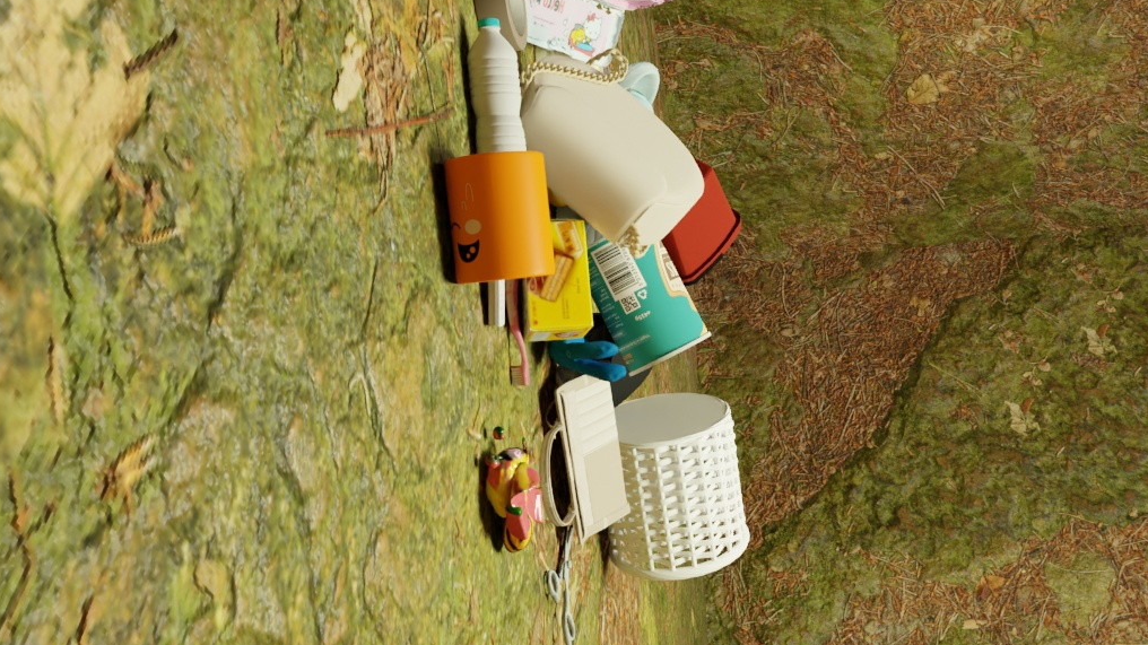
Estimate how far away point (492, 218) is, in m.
0.792
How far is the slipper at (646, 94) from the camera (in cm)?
127.4
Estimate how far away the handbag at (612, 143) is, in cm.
104.8
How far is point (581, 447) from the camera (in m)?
1.056
